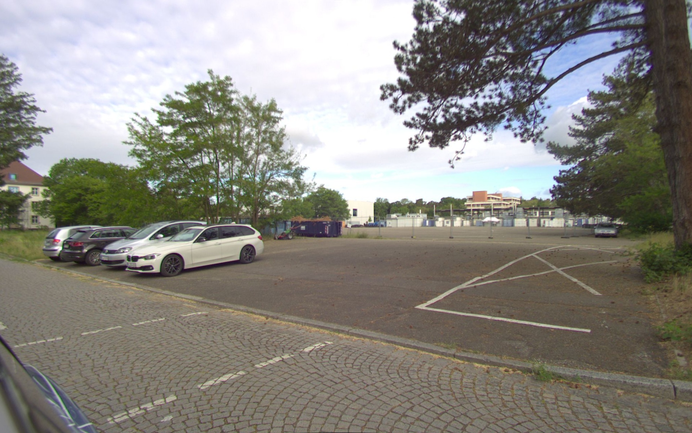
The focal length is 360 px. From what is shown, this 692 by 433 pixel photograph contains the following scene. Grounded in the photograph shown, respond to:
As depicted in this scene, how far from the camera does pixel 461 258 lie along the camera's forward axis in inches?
500

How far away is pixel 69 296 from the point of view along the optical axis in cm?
797

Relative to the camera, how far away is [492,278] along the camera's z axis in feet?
28.8

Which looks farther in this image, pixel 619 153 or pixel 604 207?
pixel 604 207

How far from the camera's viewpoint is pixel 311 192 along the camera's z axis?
25.7m

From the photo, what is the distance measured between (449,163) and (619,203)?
35907 millimetres

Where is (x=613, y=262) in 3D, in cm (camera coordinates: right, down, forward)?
(863, 144, 1138)

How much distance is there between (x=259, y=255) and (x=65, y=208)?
76.9 meters

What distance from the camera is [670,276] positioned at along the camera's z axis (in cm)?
768

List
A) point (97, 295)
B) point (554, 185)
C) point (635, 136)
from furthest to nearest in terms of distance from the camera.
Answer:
point (554, 185) → point (635, 136) → point (97, 295)

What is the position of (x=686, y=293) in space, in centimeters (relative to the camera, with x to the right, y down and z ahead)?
(601, 132, 624)

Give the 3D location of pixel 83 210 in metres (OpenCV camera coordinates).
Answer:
(-53.81, -1.07, 75.12)

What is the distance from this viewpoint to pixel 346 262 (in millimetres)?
12554

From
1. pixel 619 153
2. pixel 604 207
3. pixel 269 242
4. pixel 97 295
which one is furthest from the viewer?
pixel 604 207

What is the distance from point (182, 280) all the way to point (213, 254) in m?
1.81

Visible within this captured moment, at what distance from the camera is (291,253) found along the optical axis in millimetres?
16470

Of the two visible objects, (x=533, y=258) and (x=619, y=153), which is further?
(x=619, y=153)

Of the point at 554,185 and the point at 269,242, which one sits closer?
the point at 269,242

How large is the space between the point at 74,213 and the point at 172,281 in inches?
3191

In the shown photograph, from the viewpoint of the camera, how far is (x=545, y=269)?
1006 cm

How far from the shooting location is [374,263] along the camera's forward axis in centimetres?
1208

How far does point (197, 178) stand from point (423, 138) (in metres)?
13.5

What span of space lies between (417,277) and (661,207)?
43255mm
